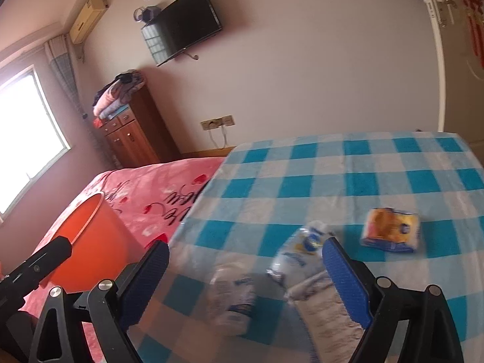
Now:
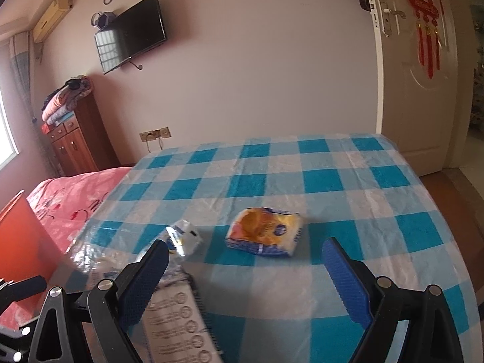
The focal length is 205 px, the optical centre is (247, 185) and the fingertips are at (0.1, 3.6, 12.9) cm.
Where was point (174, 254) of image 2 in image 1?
[316, 256]
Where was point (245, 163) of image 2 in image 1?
[353, 161]
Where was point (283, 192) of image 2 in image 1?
[395, 192]
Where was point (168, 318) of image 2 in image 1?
[330, 318]
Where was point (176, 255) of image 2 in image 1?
[318, 256]
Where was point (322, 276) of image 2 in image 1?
[435, 268]
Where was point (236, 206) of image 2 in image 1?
[359, 205]
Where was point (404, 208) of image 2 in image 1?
out of view
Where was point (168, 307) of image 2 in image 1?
[328, 308]
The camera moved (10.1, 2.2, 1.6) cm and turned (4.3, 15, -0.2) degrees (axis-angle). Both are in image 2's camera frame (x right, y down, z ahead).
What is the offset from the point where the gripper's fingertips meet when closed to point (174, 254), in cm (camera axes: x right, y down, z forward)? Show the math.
Same point in image 1: (316, 256)
Lens distortion: too large to triangulate
Depth by eye ≈ 20.7 cm
Right of the camera ≈ -8.1 cm
Down from the camera ≈ 7.6 cm
From the fingertips = (right, down, depth) − fingertips = (-8.1, 7.6, 20.7) − (0.1, 3.6, 12.9) = (-8.2, 4.0, 7.8) cm
Between the fingers? no
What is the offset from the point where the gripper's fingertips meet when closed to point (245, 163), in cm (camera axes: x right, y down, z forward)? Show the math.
Same point in image 1: (353, 161)
Lens distortion: too large to triangulate
Depth by eye ≈ 36.3 cm
Right of the camera = (x − centre x) × depth ÷ focal length = (245 − 247) × 36.3 ÷ 205 = -0.4 cm
Down from the camera = (y − centre y) × depth ÷ focal length = (163 − 185) × 36.3 ÷ 205 = -3.9 cm
From the fingertips = (right, down, depth) − fingertips = (-0.4, -3.9, 36.3) − (0.1, 3.6, 12.9) = (-0.5, -7.5, 23.4) cm
Between the fingers? no
